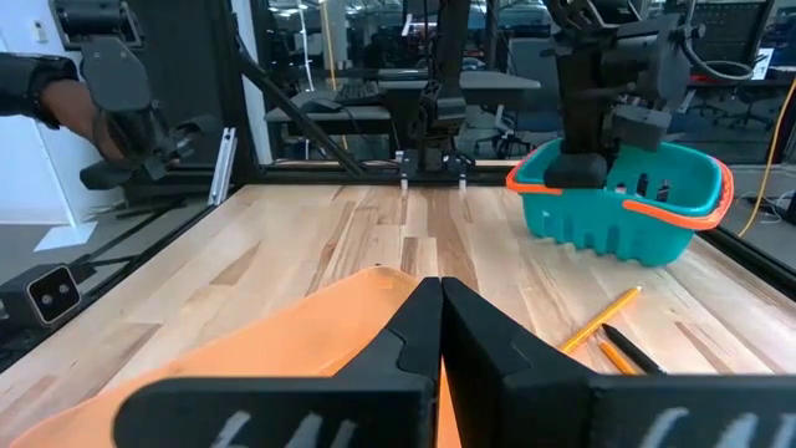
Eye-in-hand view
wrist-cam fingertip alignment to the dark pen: right: 18.3 cm; down: 16.2 cm
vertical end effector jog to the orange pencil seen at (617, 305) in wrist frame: down: 15.8 cm
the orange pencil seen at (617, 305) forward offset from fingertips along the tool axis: 24.7 cm
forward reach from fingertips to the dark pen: 17.7 cm
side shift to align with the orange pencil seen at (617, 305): right: 20.0 cm
